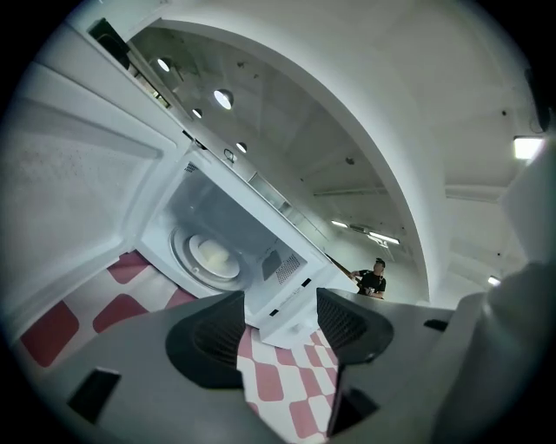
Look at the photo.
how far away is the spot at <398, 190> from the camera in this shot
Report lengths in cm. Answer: About 116.5 centimetres.
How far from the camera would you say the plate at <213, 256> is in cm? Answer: About 29.8 centimetres.
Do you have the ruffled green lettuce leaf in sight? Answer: Nope.
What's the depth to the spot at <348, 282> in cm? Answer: About 24.6 centimetres.
